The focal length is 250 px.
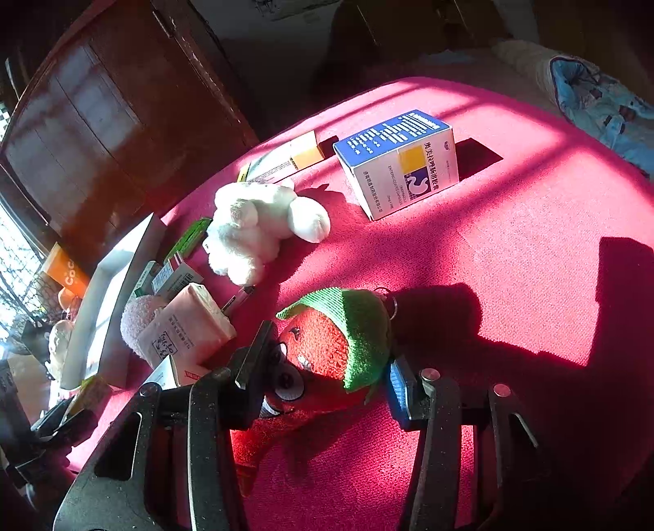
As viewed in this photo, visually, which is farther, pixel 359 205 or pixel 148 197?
pixel 148 197

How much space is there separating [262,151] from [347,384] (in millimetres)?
401

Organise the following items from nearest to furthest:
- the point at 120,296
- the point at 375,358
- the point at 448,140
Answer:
the point at 375,358
the point at 448,140
the point at 120,296

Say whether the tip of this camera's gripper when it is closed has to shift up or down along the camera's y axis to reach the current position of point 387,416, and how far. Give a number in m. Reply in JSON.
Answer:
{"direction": "down", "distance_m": 0.036}

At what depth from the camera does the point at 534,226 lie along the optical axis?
0.119 m

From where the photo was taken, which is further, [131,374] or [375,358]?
[131,374]

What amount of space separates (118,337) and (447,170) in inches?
14.66

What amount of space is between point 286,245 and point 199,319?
0.094 metres

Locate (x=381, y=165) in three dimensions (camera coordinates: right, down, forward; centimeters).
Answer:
(3.7, -6.5, 14.9)

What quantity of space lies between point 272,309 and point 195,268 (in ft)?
0.455

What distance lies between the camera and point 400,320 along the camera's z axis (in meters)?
0.131

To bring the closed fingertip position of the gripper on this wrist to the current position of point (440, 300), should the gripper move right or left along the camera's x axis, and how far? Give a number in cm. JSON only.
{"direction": "right", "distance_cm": 6.3}

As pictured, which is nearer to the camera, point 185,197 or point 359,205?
point 359,205

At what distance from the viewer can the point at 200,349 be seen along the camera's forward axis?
15.0 centimetres

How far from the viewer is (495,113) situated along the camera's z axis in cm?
19.9

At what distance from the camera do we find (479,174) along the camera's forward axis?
0.163 metres

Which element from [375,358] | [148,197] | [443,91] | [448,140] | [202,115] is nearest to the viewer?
[375,358]

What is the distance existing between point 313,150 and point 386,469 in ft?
0.952

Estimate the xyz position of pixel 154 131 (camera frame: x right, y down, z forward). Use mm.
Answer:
(-310, -248, 334)

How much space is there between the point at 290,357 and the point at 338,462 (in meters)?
0.065

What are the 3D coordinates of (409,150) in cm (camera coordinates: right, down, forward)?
(5.5, -7.5, 14.3)

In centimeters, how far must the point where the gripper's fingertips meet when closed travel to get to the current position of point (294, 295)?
5.2

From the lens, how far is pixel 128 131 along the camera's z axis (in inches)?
12.19

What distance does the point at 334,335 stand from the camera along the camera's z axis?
87 mm

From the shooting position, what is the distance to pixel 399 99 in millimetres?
310

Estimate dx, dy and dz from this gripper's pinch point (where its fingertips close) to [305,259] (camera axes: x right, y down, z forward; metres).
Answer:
(-0.015, -0.042, 0.062)

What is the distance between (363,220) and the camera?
0.617 feet
